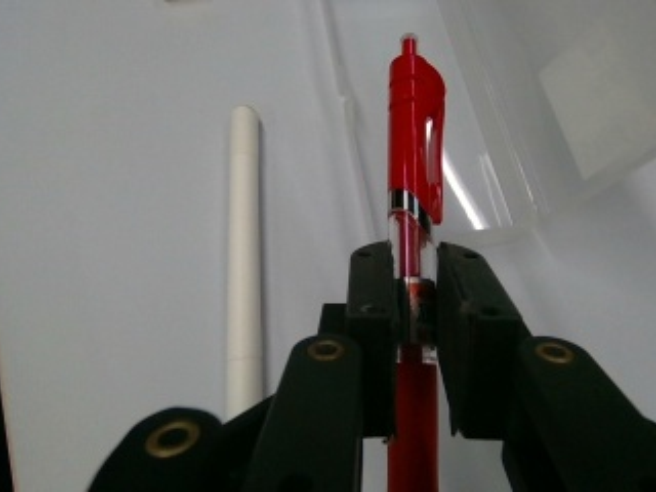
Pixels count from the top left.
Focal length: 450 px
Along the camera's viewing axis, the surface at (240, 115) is 21 centimetres out.
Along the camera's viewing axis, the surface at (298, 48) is 24 centimetres out.
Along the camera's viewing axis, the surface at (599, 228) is 20 centimetres out.
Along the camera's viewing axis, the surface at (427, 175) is 10 centimetres out.
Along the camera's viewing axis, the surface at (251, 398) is 17 centimetres out.
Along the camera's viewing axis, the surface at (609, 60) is 16 centimetres out.
